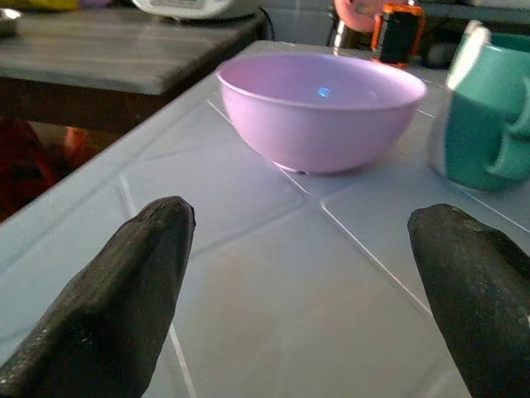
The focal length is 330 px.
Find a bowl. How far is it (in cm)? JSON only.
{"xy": [317, 114], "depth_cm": 19.0}
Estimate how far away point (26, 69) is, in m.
0.45
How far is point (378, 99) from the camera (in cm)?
27.8
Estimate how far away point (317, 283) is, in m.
0.16
